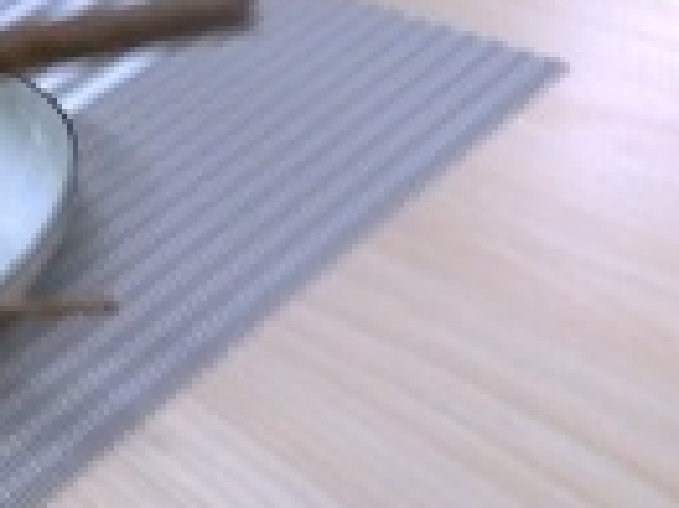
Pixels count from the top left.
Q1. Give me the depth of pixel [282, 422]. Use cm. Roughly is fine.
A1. 31

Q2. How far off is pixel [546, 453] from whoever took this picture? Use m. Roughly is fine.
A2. 0.30

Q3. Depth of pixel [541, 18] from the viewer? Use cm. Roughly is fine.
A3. 46

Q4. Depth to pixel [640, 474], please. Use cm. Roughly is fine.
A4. 29

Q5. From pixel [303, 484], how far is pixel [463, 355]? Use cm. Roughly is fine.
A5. 6

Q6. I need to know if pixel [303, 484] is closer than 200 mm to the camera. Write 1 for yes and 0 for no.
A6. 0

